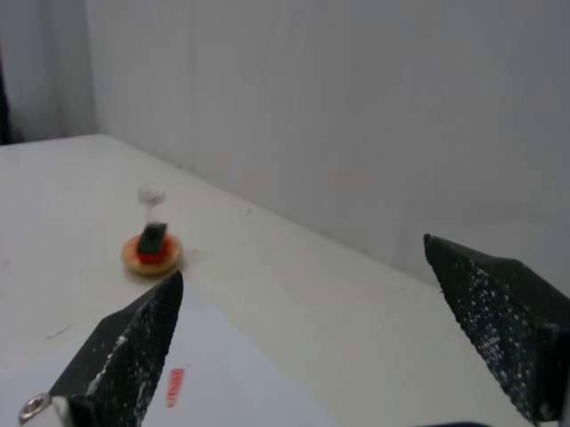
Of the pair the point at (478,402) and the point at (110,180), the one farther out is the point at (110,180).
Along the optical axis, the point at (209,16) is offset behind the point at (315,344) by 19.1 cm.
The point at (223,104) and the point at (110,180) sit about 21.5 cm from each other.
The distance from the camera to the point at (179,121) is 56.8 cm.
